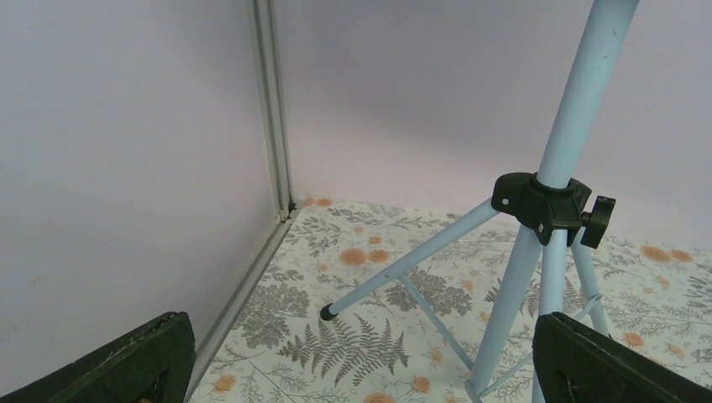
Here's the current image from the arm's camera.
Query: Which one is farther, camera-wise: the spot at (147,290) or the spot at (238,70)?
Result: The spot at (238,70).
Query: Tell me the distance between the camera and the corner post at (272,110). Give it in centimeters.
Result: About 60.9 cm.
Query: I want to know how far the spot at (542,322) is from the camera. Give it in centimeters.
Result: About 9.0 cm.
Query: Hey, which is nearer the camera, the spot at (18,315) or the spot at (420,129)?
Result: The spot at (18,315).
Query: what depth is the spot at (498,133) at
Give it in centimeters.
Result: About 57.2 cm.
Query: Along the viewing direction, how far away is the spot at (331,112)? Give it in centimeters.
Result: About 61.2 cm.
